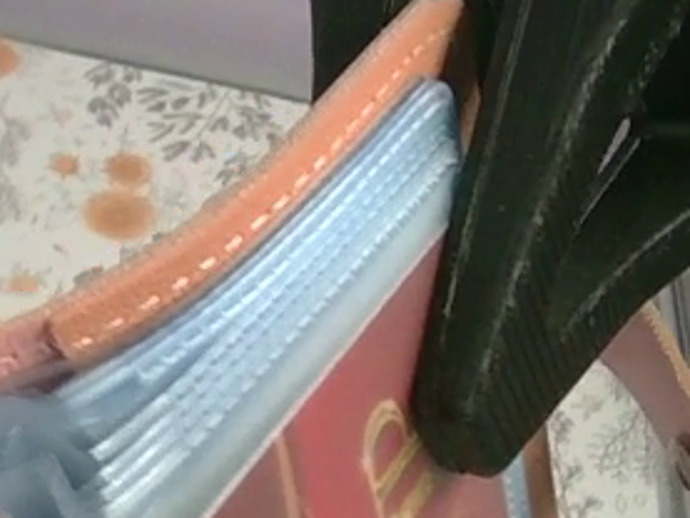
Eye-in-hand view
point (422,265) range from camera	4.1 inches
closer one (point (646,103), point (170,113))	point (646,103)
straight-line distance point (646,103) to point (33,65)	24.6 inches
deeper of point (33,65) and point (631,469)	point (33,65)
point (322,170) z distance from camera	3.6 inches
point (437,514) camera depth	4.4 inches
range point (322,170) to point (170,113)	24.5 inches
